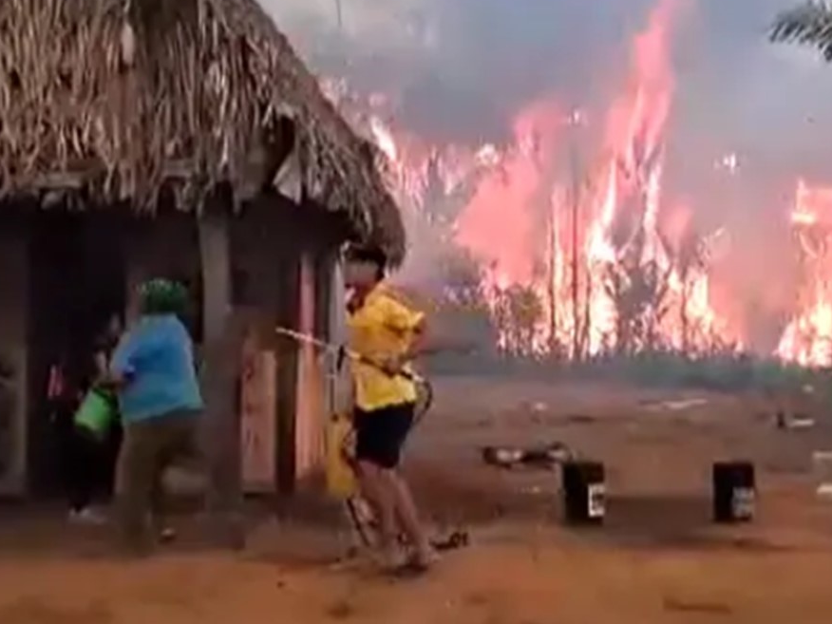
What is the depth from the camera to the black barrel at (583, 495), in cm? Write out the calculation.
Edge pixels: (583, 459), (583, 523)
Actual span across the view ~ 37.1 cm
Apparent span = 523 - 459 = 64 px
Focal length ~ 2040 px
Distance = focal length * actual span / apparent span = 2040 * 37.1 / 64 = 1182.6 cm
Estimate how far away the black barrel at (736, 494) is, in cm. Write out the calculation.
Edge pixels: (734, 460), (734, 521)
Actual span across the view ~ 36.9 cm
Apparent span = 521 - 460 = 61 px
Distance = focal length * actual span / apparent span = 2040 * 36.9 / 61 = 1234.0 cm
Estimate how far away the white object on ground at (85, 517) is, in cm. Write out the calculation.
Edge pixels: (67, 515), (107, 517)
Actual span across the view ~ 23.8 cm
Apparent span = sqrt((107 - 67)**2 + (517 - 515)**2) = 40 px
Distance = focal length * actual span / apparent span = 2040 * 23.8 / 40 = 1213.8 cm
